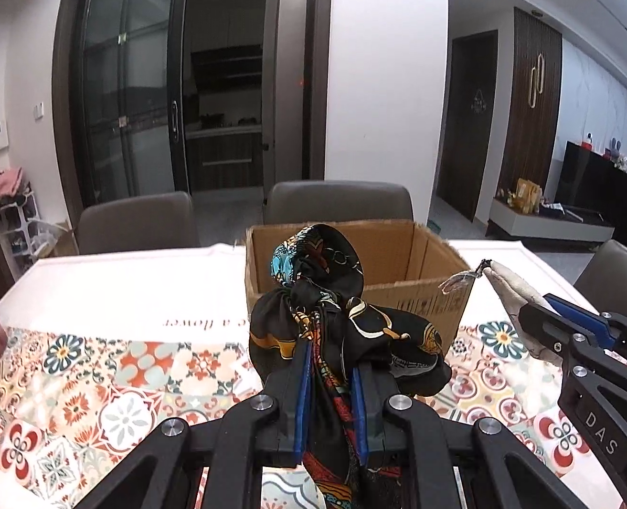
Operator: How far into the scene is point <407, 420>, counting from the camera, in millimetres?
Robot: 66 millimetres
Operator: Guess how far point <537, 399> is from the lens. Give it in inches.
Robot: 10.8 inches
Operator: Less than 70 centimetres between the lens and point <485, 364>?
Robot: yes
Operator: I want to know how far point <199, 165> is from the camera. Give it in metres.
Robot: 3.152 metres
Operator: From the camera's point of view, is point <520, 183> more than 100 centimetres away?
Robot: yes
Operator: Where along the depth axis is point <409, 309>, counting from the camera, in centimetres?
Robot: 27.3 centimetres
